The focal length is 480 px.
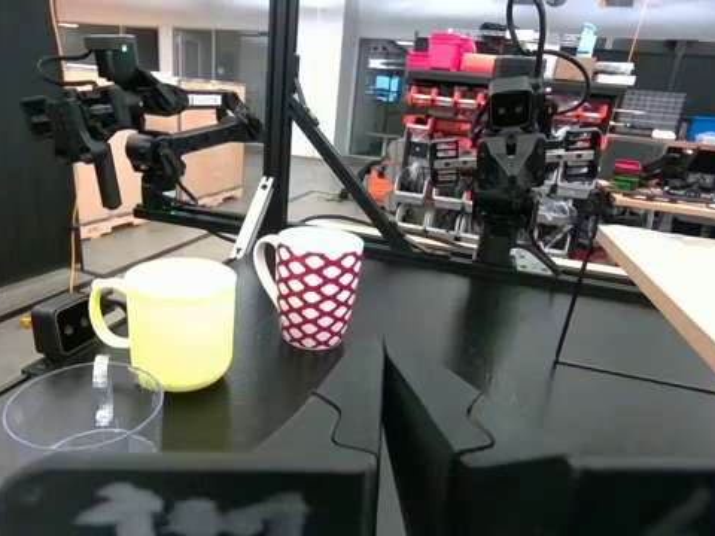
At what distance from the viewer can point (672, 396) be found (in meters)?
0.473

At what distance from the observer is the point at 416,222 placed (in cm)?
252.9

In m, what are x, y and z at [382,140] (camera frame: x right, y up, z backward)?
(0.198, 1.067, -4.043)

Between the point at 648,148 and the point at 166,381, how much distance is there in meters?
2.681

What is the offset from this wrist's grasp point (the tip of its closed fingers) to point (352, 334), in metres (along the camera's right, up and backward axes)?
(-0.011, -0.053, -0.414)

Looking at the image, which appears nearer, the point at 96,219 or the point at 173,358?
the point at 173,358

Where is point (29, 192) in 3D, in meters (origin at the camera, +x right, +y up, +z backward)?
(-1.540, 0.353, -2.149)

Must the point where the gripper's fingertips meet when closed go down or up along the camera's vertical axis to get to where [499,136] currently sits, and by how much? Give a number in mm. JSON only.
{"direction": "up", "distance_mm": 172}

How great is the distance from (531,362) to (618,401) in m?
0.086

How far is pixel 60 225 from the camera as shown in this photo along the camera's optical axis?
7.734 ft

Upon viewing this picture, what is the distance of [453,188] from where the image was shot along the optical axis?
2.077 feet

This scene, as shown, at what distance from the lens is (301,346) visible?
19.07 inches

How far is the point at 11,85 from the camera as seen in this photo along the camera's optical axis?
1.964m

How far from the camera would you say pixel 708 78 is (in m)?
3.254

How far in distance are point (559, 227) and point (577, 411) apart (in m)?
2.075

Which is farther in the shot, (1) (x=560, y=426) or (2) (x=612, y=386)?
(2) (x=612, y=386)

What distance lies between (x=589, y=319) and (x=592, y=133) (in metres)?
0.242

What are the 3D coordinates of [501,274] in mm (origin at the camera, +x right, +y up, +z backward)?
(215, -10, -735)

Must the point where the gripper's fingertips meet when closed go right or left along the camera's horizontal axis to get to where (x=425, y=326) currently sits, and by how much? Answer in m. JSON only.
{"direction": "right", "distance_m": 0.073}

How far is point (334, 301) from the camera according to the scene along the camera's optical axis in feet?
1.507

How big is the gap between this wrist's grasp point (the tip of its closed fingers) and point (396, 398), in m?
0.028

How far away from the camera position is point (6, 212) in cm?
206.7

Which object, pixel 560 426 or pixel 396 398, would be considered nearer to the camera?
pixel 396 398

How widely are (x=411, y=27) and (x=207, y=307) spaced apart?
12.823 feet

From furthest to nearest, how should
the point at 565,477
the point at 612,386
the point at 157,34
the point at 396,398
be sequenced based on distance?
1. the point at 157,34
2. the point at 612,386
3. the point at 396,398
4. the point at 565,477

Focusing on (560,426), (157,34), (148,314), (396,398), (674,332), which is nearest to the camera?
(396,398)

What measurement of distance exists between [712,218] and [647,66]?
1.958 meters
